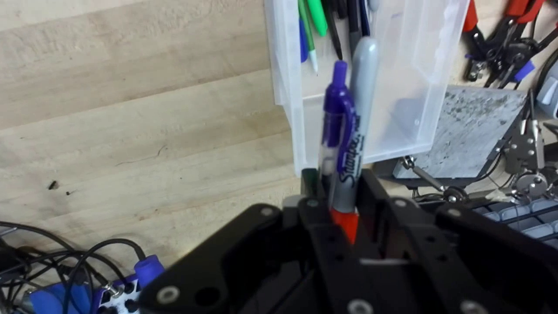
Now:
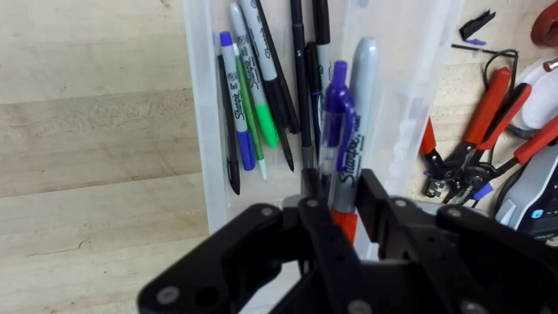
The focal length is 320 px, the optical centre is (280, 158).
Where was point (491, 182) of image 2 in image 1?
[532, 59]
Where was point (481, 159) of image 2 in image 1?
[523, 35]
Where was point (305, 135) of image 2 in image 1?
[352, 20]
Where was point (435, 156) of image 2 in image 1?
[477, 34]
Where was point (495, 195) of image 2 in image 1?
[536, 75]
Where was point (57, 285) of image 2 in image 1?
[143, 193]
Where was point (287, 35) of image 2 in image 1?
out of view
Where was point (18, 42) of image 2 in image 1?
out of view
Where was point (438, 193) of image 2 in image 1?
[480, 75]
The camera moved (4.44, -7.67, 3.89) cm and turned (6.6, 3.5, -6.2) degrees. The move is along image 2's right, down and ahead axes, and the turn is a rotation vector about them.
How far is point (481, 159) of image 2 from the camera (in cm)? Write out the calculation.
Same point in image 1: (523, 35)
Lens distortion: small
Without the rotation = (523, 35) rotated by (-6.6, -3.5, 6.2) degrees = (496, 103)
Disparity in y = 103 - 159 = -56 px
Pixels from centre = 103 - 158 = -55 px
Depth = (focal length * move down - pixels from centre * move ahead) / disparity = (320 * (-7.67) - (-55) * 3.89) / (-56) = (-2454.4 - (-213.95)) / (-56) = -2240.45 / (-56) = 40.0 cm
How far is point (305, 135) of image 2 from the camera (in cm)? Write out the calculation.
Same point in image 1: (352, 20)
Lens distortion: small
Without the rotation = (352, 20) rotated by (-6.6, -3.5, 6.2) degrees = (341, 70)
Disparity in y = 70 - 135 = -65 px
Pixels from centre = 70 - 158 = -88 px
Depth = (focal length * move down - pixels from centre * move ahead) / disparity = (320 * (-7.67) - (-88) * 3.89) / (-65) = (-2454.4 - (-342.32)) / (-65) = -2112.08 / (-65) = 32.5 cm
